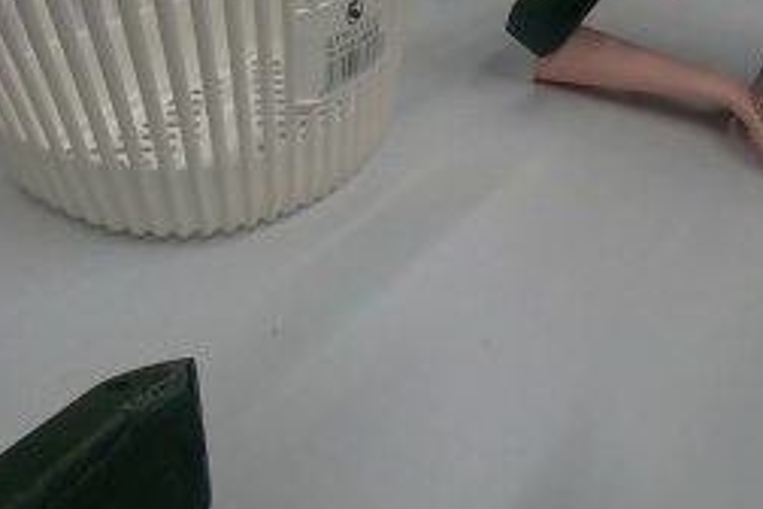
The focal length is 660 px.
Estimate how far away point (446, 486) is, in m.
0.179
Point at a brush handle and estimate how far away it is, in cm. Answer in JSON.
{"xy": [597, 59], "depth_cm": 31.0}
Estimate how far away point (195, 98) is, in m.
0.186
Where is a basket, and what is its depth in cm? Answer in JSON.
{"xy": [183, 95], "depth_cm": 18.0}
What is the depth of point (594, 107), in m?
0.326
